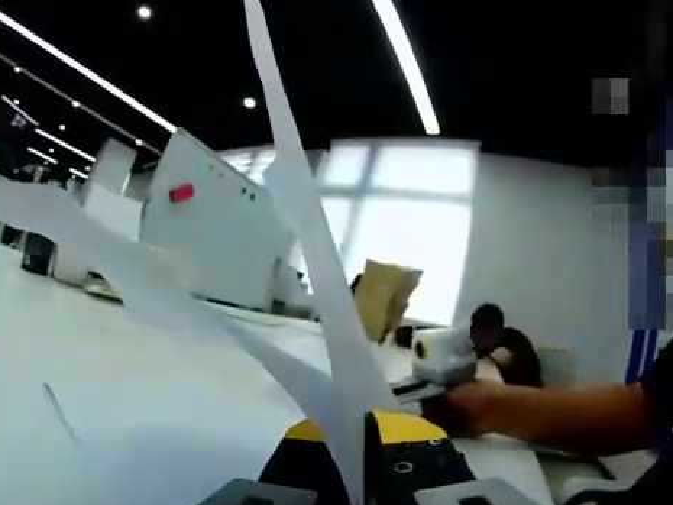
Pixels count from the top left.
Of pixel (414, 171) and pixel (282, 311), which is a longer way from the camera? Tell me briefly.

Looks like pixel (414, 171).

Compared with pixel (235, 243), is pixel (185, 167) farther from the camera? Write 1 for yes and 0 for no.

0

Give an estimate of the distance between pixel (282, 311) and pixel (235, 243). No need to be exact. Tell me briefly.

1.2 m

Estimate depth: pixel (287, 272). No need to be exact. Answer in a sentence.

It's 2.6 m away.

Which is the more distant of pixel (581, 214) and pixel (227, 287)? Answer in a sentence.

Pixel (581, 214) is deeper.

